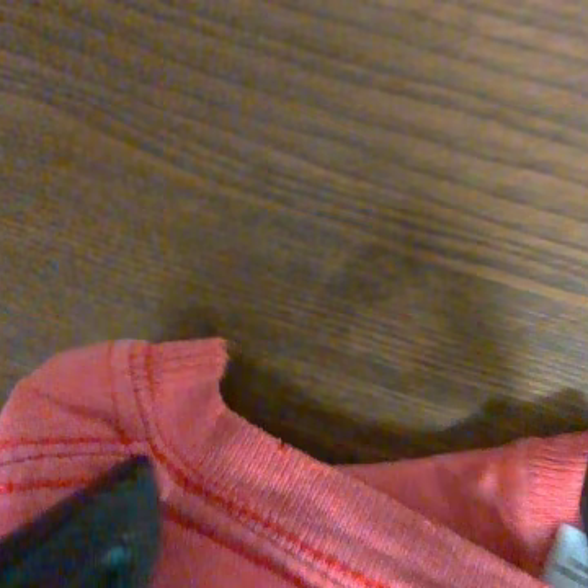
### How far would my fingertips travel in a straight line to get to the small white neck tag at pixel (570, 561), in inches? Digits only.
1.7

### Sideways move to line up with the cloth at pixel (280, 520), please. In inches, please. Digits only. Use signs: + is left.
0.6

